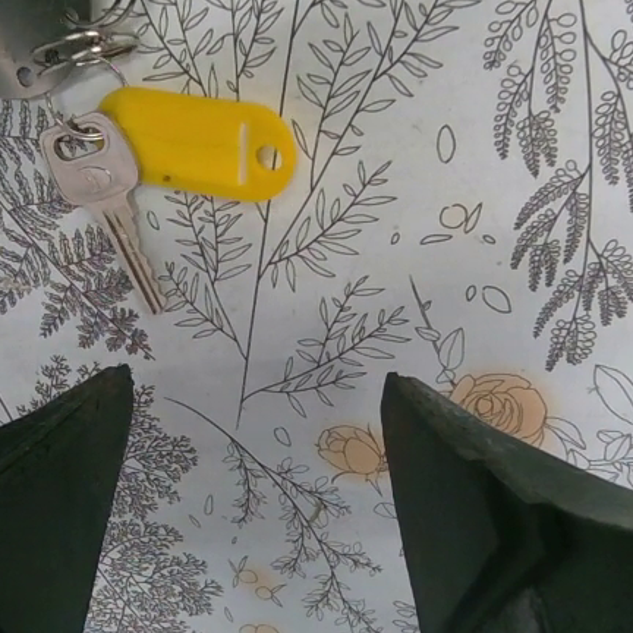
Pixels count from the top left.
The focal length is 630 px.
[request] Could you tell me how long the yellow tag is in the real world?
1: 6.3 cm
2: 2.5 cm
3: 4.0 cm
[reply] 3
[request] Tell me the width of the yellow tag in the real world. Use cm.
[reply] 2.1 cm.
[request] How far does the yellow tag at (208, 144) sit from the bare key at (95, 176)?
1: 0.7 cm
2: 3.2 cm
3: 6.8 cm
4: 1.6 cm
[reply] 2
